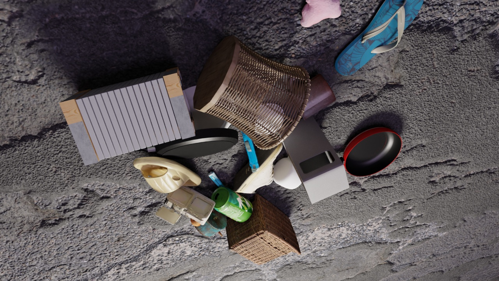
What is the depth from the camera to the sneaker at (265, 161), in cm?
114.0
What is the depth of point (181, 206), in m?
1.044
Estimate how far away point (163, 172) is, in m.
0.981
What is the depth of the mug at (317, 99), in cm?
99.2
